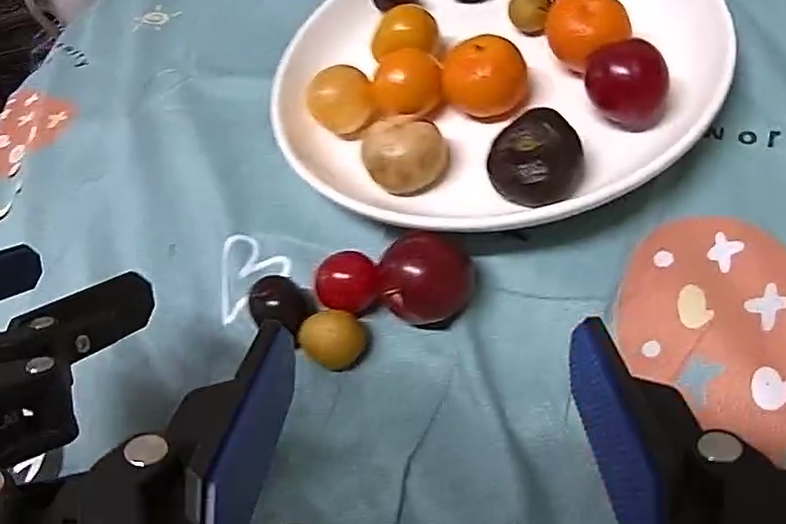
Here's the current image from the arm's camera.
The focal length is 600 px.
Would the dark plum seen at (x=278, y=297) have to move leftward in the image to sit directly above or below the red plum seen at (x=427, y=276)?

No.

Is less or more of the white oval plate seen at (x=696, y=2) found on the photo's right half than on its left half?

More.

